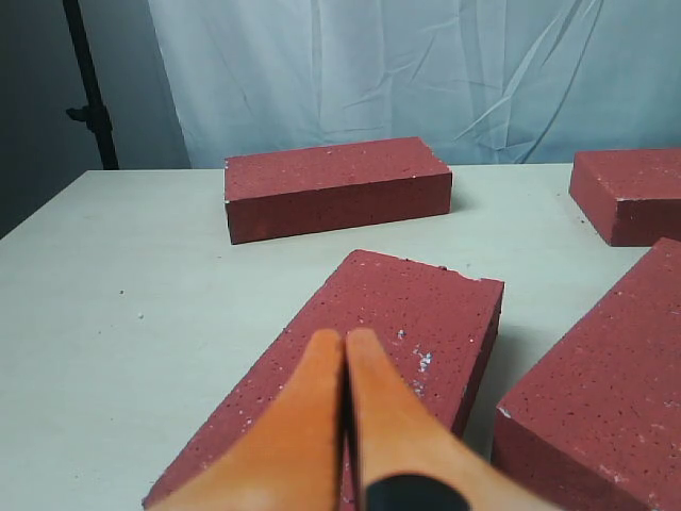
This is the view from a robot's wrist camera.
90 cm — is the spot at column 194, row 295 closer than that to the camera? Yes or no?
Yes.
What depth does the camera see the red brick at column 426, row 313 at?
About 35.3 cm.
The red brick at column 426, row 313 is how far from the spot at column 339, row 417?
About 26.9 cm.
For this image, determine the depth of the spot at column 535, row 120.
About 69.9 cm.
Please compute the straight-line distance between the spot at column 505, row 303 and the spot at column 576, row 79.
About 38.0 cm.
